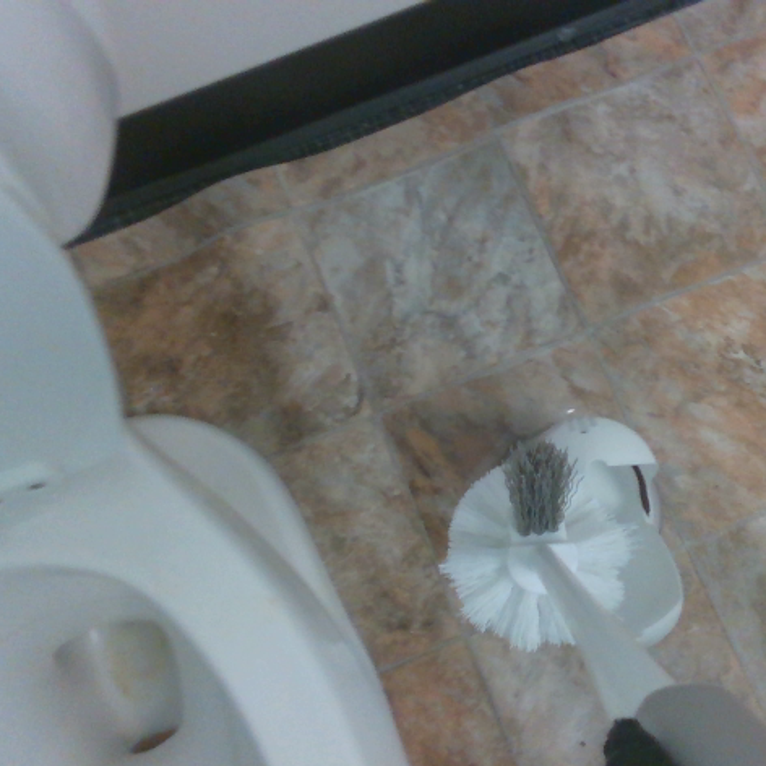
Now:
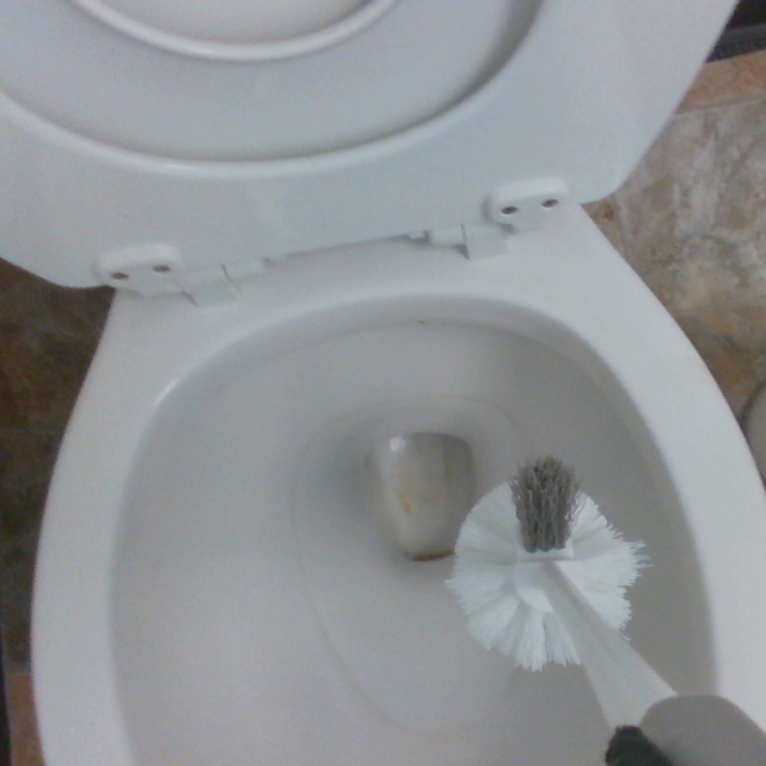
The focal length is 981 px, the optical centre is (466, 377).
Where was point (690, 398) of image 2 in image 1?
[265, 640]
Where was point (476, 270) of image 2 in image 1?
[11, 538]
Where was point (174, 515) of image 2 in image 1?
out of view
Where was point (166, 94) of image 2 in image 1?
out of view
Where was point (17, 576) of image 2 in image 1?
out of view
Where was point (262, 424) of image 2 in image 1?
out of view
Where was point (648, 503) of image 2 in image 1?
[258, 748]
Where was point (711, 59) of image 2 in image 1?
[404, 118]
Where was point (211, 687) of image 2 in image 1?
out of view
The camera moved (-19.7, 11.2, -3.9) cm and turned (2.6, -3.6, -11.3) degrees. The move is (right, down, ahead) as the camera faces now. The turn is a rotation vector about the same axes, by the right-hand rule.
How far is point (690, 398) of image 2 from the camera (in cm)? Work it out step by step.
Same point in image 1: (265, 640)
Lens distortion: small
With the camera's turn undone = (265, 640) rotated by (-2.6, 3.6, 11.3) degrees = (274, 646)
Disparity in x = 274 − 690 = -416 px
Pixels from centre = 274 − 466 = -192 px
Depth = (focal length × move right − pixels from centre × move ahead) ÷ disparity = (981 × (-19.7) − (-192) × (-3.9)) ÷ (-416) = (-19325.7 − 748.8) ÷ (-416) = -20074.5 ÷ (-416) = 48.3 cm
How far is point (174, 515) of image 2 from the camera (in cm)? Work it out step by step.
Same point in image 1: out of view, so can't triangulate
Estimated depth ≈ 53.4 cm
